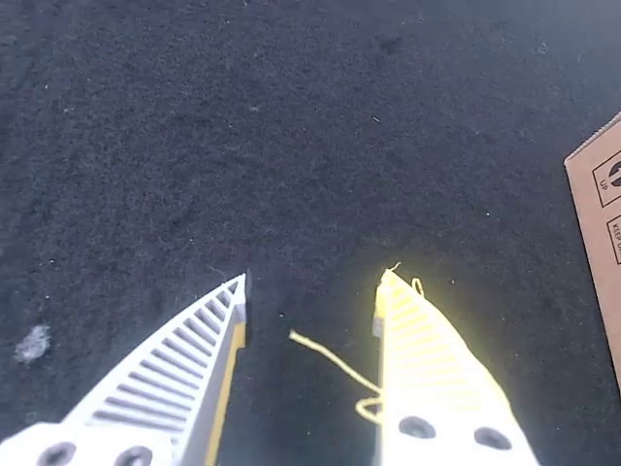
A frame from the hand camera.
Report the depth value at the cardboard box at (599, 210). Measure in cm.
21.9 cm
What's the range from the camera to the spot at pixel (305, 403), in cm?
16.6 cm
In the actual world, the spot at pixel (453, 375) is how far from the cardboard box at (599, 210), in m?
0.177 m
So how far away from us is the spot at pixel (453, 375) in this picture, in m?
0.091 m
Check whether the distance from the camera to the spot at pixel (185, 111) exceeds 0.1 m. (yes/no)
yes
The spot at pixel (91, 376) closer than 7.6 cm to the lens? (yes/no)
no
